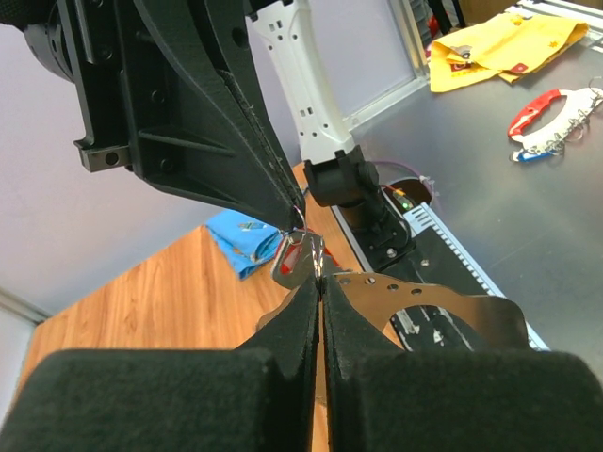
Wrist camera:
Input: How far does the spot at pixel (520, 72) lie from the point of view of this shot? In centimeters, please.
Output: ~67.3 centimeters
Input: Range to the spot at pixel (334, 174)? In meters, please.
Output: ~0.529 meters
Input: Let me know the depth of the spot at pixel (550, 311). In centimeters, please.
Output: ~42.2 centimeters
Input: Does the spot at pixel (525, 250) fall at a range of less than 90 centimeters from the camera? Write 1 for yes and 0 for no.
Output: 1
